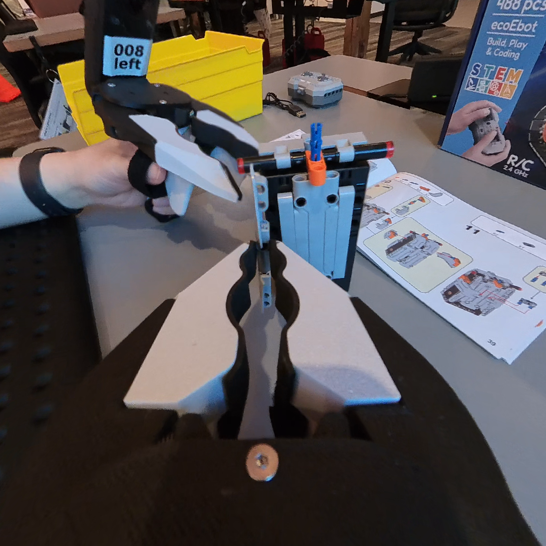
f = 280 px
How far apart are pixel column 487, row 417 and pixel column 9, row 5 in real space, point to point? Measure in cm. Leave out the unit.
526.7
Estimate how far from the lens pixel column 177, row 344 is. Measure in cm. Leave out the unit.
7.8
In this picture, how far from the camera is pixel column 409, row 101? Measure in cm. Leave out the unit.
45.8
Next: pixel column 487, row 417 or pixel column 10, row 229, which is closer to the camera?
pixel column 487, row 417
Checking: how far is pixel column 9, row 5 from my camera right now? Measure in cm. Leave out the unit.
304.4
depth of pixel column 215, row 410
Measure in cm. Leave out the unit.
7.1
